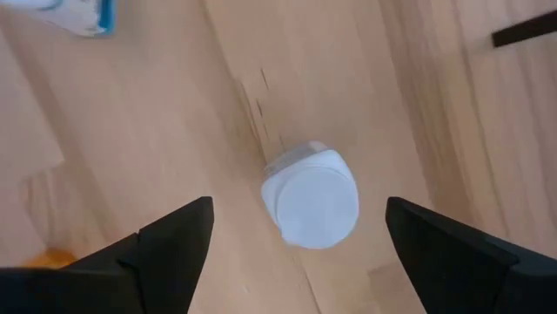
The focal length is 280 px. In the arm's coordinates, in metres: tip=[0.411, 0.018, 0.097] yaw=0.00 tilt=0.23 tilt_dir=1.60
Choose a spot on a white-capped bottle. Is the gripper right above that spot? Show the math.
White-capped bottle: pixel (311, 196)
Spot straight below the gripper: (299, 193)
Gap right in the picture ~ 0.005 m
Gap up in the picture ~ -0.001 m
Picture right, in the arm's axes = (cos(yaw), sin(yaw)) = (cos(0.00), sin(0.00)) = (1.000, 0.000)
Picture up, in the arm's axes = (-sin(yaw), cos(yaw)) = (0.000, 1.000)
Move = gap right * picture right + gap up * picture up = 0.005 * (1.000, 0.000) + (-0.001) * (0.000, 1.000) = (0.005, -0.001) m
Target = tip + move = (0.411, 0.018) + (0.005, -0.001) = (0.416, 0.017) m
Length of the move = sqrt(0.005**2 + (-0.001)**2) = 0.005 m
Lined up (within 0.02 m)? 0.005 < 0.02, so yes
